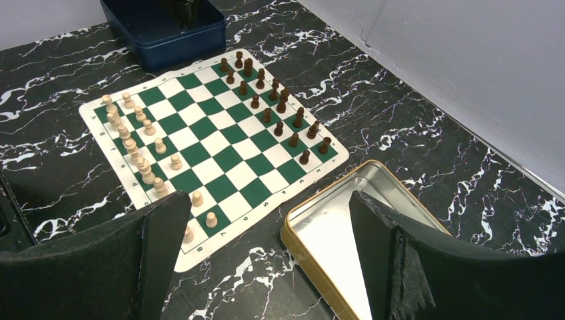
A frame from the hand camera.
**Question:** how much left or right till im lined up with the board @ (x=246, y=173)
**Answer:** left: 4.8 centimeters

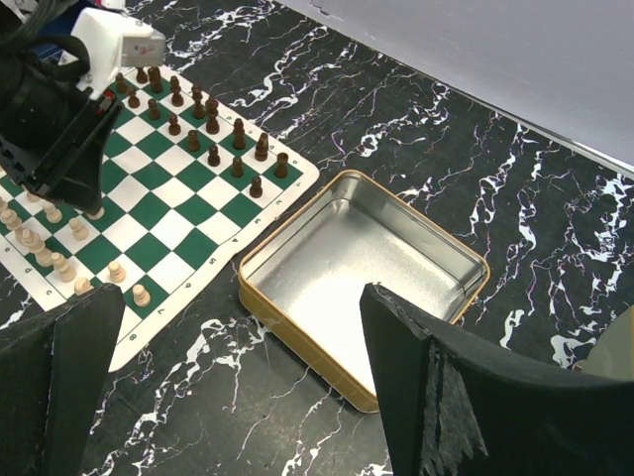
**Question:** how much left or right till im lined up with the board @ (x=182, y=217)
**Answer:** left: 7.8 centimeters

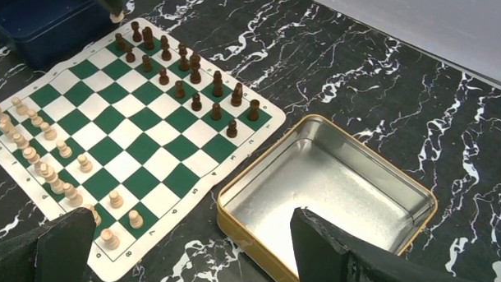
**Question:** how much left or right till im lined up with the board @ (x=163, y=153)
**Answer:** left: 5.1 centimeters

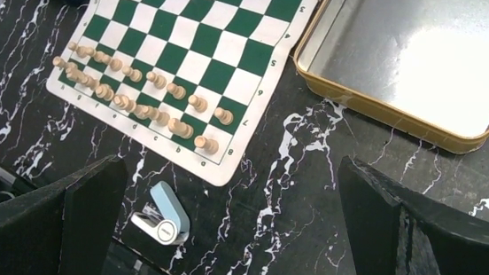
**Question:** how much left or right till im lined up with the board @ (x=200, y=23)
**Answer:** left: 5.0 centimeters

